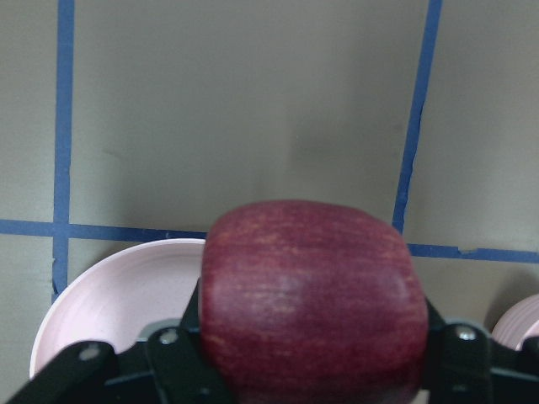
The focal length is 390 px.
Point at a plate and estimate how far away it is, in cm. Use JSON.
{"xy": [141, 286], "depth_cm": 27.8}
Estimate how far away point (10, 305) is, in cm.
27.3
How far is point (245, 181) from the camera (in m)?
0.279
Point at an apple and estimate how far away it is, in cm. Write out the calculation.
Location: (313, 307)
Edges: (200, 302), (424, 302)
Size in the image = 424 - 200 = 224 px
Physical size ≈ 7.0 cm
Depth = focal length · physical size / size in the image = 390 · 7.0 / 224 = 12.2 cm
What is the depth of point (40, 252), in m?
0.269
